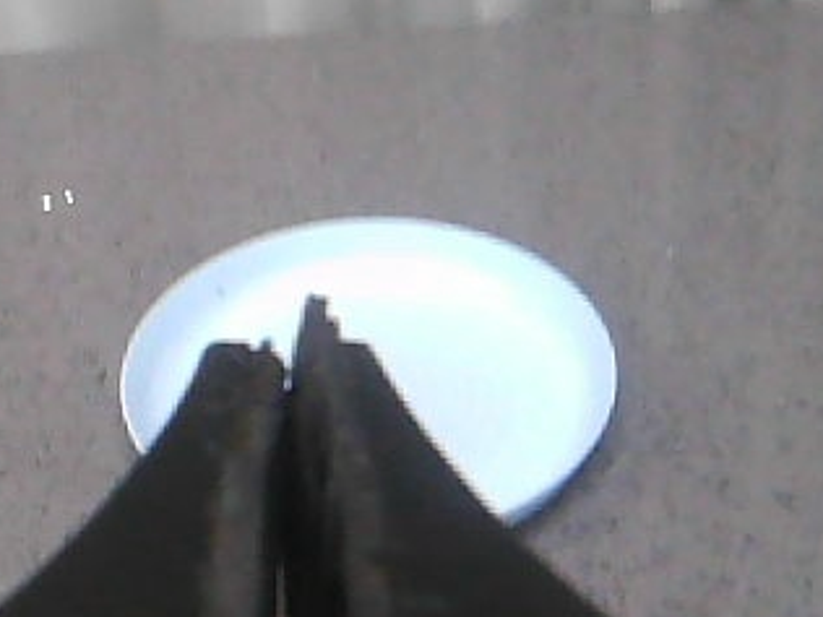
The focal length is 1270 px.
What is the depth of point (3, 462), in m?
0.481
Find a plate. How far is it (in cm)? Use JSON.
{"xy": [556, 355], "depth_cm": 50.1}
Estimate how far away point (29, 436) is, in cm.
49.1
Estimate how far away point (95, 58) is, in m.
0.781
